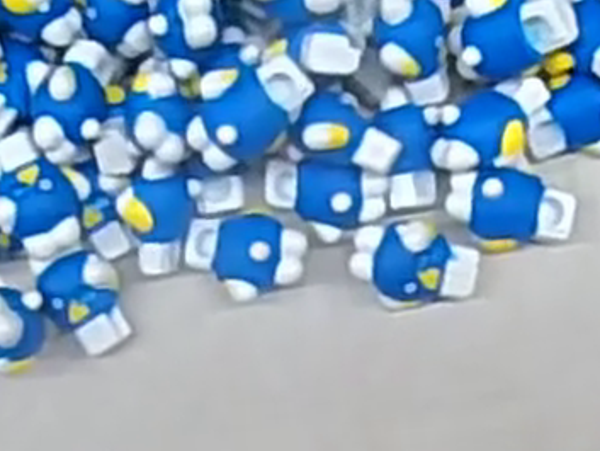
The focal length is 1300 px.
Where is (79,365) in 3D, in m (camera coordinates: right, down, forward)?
(-0.041, 0.026, 0.239)

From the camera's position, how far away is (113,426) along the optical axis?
23.7 cm

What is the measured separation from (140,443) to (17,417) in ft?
0.078

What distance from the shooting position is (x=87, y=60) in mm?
229

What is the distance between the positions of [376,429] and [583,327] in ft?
0.135

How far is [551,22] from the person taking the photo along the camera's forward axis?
217mm

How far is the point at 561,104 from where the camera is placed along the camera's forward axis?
0.231 m

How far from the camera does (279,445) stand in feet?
0.764

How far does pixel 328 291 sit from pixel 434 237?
0.022 meters

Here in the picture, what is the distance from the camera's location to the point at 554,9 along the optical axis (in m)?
0.217

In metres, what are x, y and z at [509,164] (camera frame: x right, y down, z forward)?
(0.037, -0.011, 0.230)

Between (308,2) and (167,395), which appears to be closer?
(308,2)

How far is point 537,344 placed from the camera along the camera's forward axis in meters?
0.234

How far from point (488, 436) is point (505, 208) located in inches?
1.59

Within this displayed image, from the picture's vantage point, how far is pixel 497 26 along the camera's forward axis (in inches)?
8.72

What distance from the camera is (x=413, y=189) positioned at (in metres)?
0.233

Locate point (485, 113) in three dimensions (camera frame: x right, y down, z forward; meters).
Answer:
(0.032, -0.019, 0.227)

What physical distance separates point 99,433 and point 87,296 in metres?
0.026

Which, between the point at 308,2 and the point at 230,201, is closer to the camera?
the point at 308,2

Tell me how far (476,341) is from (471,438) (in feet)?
0.057
